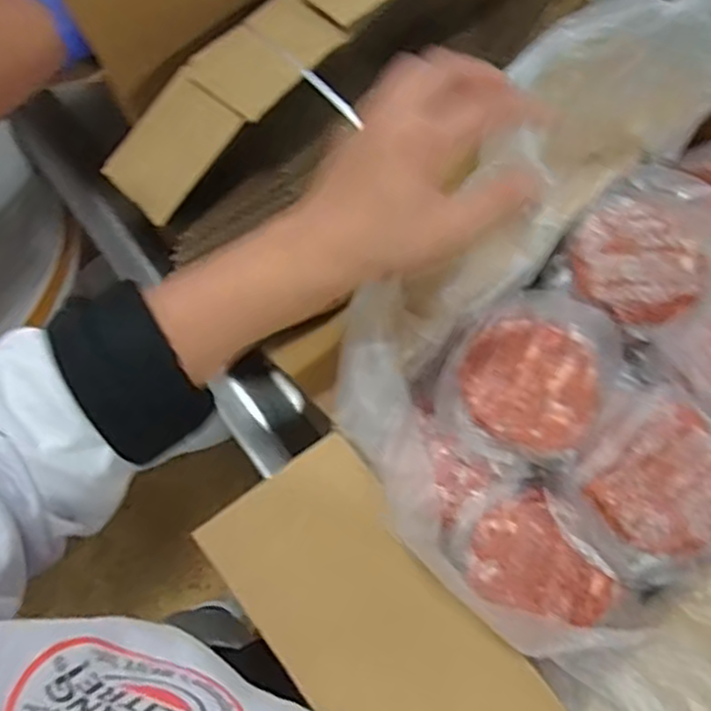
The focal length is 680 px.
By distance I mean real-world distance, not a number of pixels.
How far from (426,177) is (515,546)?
0.850ft

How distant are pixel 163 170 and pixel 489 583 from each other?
0.37 meters

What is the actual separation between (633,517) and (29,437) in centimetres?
34.4

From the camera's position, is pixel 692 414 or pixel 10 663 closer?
pixel 10 663

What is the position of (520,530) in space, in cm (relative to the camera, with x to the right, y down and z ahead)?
(10.9, 11.5, 45.7)

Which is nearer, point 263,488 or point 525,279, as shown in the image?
point 263,488

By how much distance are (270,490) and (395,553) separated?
8.3 centimetres

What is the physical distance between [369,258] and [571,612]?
0.873 ft

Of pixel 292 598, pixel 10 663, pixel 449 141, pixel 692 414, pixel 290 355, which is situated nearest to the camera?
pixel 10 663

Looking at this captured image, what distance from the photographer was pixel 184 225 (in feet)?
1.65

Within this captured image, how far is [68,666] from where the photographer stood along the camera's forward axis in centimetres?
23.0

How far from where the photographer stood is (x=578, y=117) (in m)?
0.46

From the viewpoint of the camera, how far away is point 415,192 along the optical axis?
1.051ft

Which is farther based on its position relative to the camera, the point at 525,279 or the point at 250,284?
the point at 525,279

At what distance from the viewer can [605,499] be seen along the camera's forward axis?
16.87 inches

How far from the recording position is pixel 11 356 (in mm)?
336

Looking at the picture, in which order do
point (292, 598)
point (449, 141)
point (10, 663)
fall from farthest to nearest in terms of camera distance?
point (292, 598)
point (449, 141)
point (10, 663)

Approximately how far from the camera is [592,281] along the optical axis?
0.47 m

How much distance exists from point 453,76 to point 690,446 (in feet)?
0.89

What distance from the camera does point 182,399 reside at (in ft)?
1.15

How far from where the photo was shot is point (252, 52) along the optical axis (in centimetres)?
49.2

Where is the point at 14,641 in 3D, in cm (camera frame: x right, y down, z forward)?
(-10.9, 9.0, 22.1)

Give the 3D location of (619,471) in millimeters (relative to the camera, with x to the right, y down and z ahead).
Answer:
(163, 71, 426)
